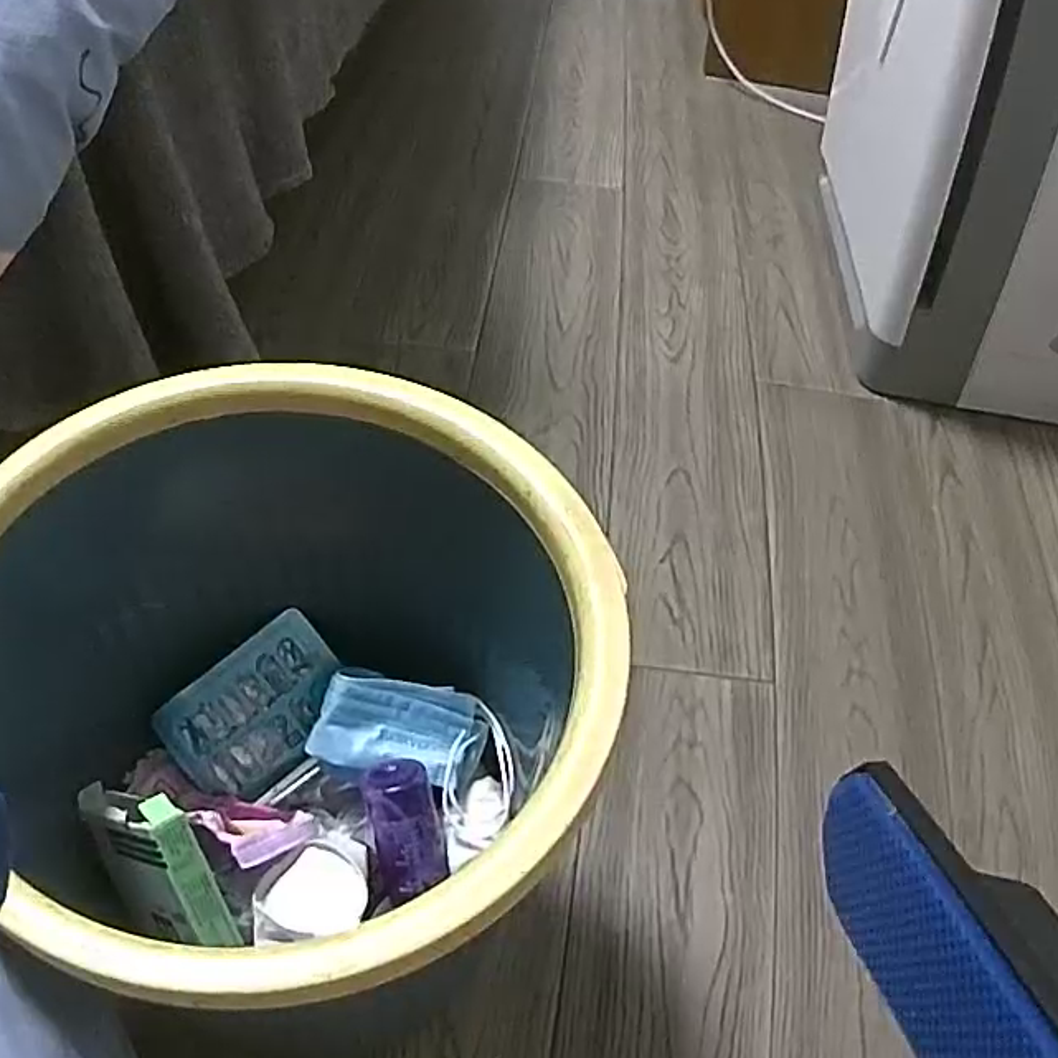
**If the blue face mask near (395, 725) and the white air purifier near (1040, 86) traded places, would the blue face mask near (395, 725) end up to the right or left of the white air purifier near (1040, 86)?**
right

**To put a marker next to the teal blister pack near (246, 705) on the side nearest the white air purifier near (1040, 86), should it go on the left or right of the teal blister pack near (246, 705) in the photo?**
right

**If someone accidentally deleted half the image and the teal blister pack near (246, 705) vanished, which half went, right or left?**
left

